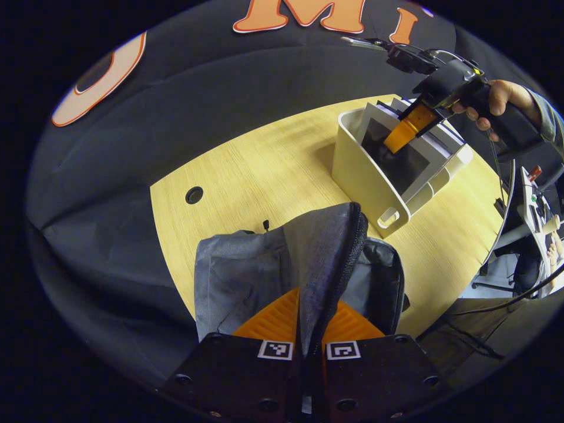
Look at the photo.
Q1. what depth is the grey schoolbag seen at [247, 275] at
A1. 33.9 cm

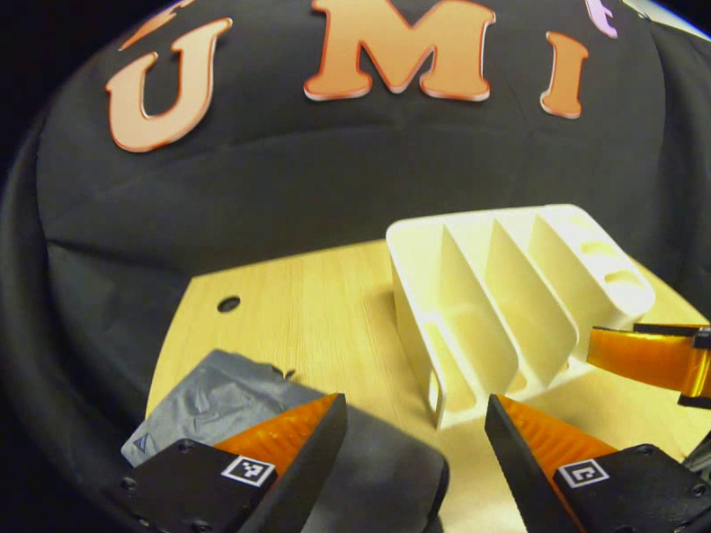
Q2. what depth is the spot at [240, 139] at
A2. 49.4 cm

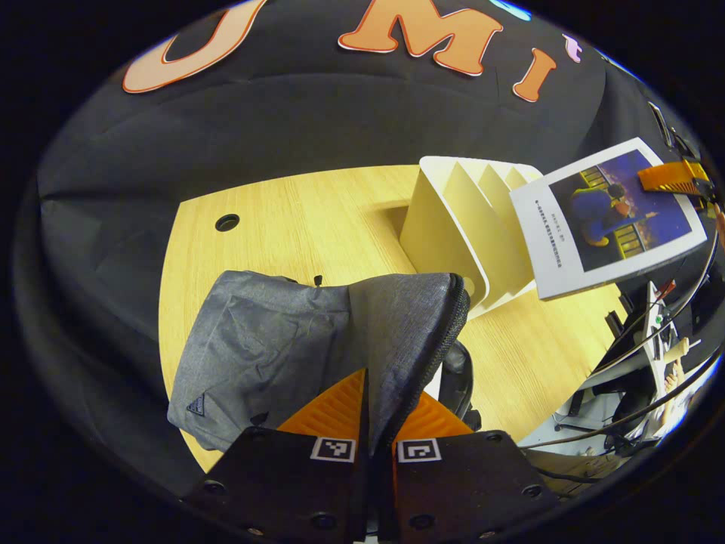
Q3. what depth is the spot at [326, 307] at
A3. 34.5 cm

